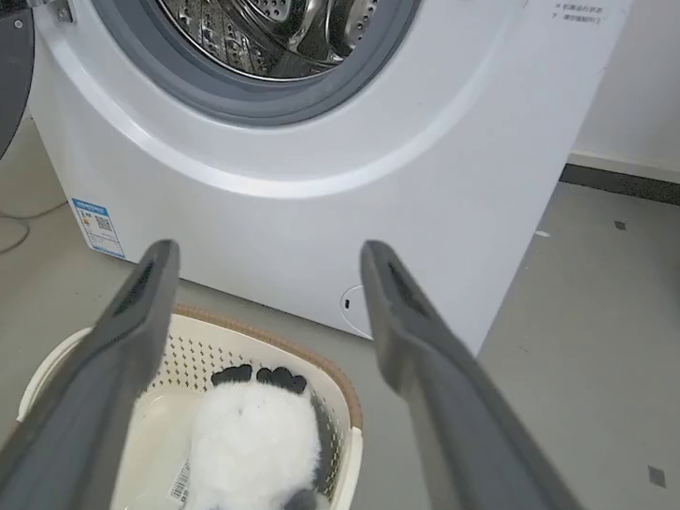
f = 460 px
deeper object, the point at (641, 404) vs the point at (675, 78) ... The point at (675, 78)
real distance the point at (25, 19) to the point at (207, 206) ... 277 millimeters
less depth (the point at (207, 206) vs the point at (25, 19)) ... The point at (25, 19)
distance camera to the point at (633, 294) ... 772 millimeters
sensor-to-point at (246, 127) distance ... 480 millimeters
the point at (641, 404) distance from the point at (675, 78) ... 502 millimeters
